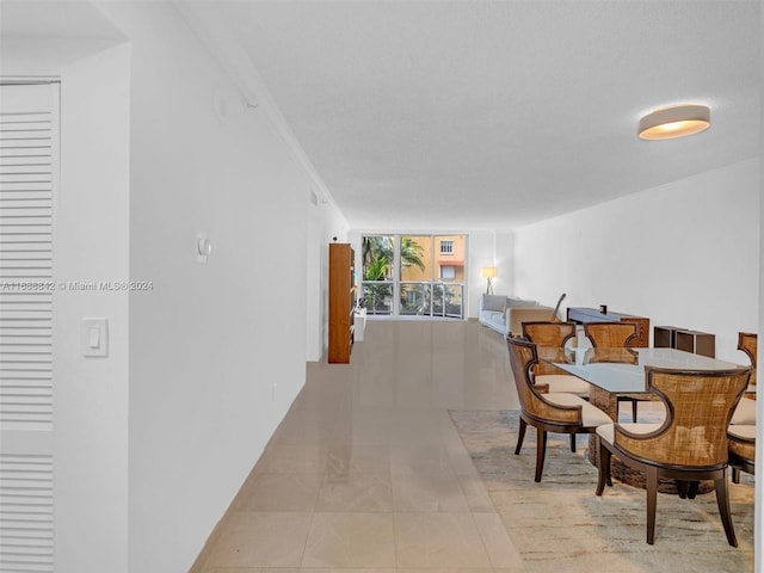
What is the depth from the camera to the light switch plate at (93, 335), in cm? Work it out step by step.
Opposite edges: (95, 318), (95, 357)
Real size parallel to the image plane ≈ 13.1 cm
Size in pixels = 357 - 318 = 39 px
Focal length ≈ 450 px
Depth = focal length * real size / size in pixels = 450 * 13.1 / 39 = 151.2 cm
